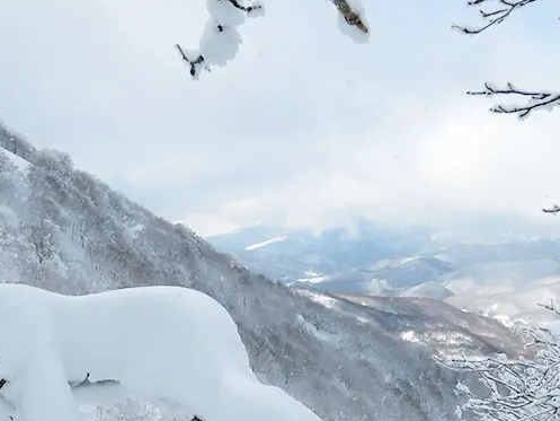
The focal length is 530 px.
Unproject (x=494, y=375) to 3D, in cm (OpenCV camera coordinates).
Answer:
(225, 174, 524)

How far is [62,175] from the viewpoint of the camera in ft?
154

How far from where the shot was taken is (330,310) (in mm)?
48718

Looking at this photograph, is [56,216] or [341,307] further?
[341,307]

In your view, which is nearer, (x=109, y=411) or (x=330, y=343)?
(x=109, y=411)

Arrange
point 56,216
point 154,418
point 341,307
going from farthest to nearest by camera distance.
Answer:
point 341,307 → point 56,216 → point 154,418

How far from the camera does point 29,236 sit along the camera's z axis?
1398 inches

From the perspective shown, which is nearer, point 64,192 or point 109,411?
point 109,411

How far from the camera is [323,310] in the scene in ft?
157

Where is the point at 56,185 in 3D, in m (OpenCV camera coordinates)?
(-18.05, -1.78, 44.52)

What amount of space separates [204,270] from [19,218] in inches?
563

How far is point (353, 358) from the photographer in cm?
4027

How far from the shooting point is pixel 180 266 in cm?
4350

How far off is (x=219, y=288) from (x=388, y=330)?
61.1 feet

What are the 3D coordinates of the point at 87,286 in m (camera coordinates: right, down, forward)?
(-12.11, 4.94, 33.84)

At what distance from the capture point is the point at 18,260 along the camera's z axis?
31.8 metres

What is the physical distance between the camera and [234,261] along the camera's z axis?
48.9 m

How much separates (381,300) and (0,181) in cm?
4278

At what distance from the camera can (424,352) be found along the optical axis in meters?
42.2

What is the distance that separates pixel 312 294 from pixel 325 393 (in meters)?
23.5

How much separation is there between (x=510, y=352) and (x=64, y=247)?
131 feet

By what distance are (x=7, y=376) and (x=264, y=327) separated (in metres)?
37.9

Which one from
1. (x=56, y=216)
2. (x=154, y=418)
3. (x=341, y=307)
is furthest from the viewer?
(x=341, y=307)
